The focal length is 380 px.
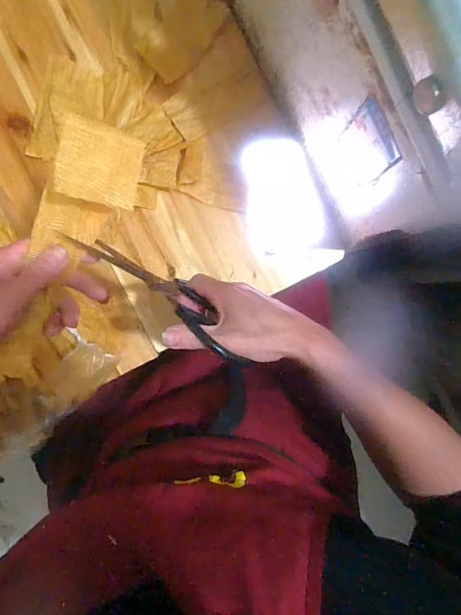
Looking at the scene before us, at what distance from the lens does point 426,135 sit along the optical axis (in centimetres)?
29.8

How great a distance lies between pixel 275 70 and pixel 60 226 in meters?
0.390

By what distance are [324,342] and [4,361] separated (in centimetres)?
31.1

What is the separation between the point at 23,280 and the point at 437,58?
35.5 centimetres

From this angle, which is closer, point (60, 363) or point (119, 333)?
point (60, 363)

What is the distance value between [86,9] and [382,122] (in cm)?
50.6

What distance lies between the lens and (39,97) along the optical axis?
57.6 centimetres

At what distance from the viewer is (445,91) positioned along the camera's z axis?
10.27 inches

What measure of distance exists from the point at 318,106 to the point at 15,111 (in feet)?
1.518

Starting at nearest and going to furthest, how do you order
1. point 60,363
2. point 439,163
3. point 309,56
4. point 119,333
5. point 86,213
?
point 439,163, point 86,213, point 309,56, point 60,363, point 119,333

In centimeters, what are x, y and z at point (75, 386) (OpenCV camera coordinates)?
(-21.8, 11.2, 53.5)

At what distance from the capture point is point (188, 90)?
57.6 centimetres

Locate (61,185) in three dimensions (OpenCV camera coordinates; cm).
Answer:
(-13.3, -9.6, 29.9)

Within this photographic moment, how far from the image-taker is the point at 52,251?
1.106 feet

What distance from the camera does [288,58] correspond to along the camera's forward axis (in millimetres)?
475

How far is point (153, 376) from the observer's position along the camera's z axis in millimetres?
585

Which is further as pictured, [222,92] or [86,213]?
[222,92]

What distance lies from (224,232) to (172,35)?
0.302m

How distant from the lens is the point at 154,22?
572 mm

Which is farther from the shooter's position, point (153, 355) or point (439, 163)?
point (153, 355)

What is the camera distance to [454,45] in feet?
0.805

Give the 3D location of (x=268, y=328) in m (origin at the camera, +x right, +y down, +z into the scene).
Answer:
(0.037, 0.021, 0.372)

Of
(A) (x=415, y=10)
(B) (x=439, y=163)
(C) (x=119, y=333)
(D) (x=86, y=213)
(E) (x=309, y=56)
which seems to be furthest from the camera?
(C) (x=119, y=333)
